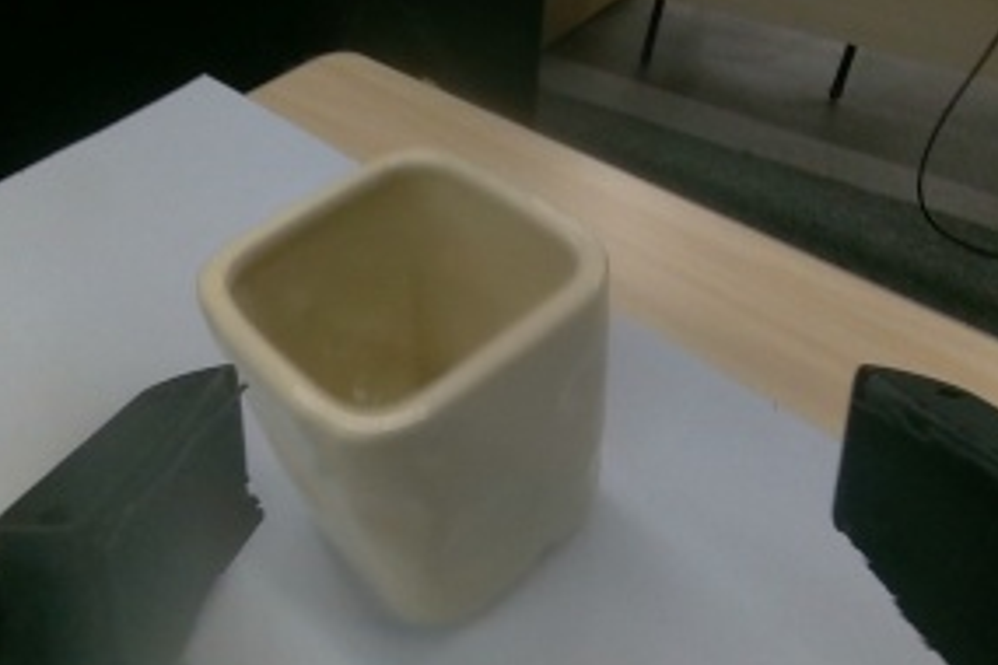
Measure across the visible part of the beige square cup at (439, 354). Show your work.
True span: about 12.1 cm
Opposite edges: (344, 183), (548, 547)
Apparent span = sqrt((548 - 344)^2 + (547 - 183)^2) = 417 px
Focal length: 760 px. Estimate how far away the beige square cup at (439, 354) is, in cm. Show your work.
Distance = focal length * true span / apparent span = 760 * 12.1 / 417 = 22.1 cm
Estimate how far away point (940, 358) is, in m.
0.306
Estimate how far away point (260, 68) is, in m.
0.845
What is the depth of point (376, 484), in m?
0.165
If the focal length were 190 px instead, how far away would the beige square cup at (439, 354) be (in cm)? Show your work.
Distance = focal length * true span / apparent span = 190 * 12.1 / 417 = 5.5 cm
